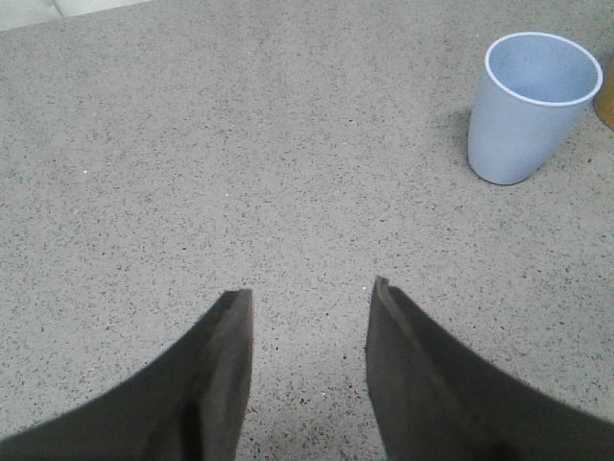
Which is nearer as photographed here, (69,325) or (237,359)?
(237,359)

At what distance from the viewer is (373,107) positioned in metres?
0.467

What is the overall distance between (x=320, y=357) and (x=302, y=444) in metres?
0.055

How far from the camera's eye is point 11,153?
45.2 centimetres

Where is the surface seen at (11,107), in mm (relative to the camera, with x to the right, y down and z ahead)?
(-306, -105, 488)

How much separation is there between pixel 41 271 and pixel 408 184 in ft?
1.018

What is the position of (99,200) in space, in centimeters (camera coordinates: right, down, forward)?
(-18.4, -0.8, 41.7)

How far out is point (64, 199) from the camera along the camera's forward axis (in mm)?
419

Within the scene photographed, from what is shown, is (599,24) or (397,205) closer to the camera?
(397,205)

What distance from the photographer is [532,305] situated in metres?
0.345

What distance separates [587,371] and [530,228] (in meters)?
0.113

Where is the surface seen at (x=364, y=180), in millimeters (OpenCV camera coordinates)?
(50, -26, 416)

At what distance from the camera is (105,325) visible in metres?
0.351

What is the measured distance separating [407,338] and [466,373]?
0.015 metres

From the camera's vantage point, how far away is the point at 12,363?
1.108 feet

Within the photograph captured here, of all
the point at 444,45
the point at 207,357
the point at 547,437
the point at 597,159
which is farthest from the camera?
the point at 444,45

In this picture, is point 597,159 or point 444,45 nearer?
point 597,159

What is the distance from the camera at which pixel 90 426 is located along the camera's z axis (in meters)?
0.062

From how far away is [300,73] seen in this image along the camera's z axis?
1.642ft

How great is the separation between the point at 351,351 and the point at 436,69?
0.312 metres

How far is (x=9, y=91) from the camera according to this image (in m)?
0.502

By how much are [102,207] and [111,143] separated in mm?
75

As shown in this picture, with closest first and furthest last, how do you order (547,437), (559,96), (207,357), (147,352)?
(547,437) < (207,357) < (147,352) < (559,96)
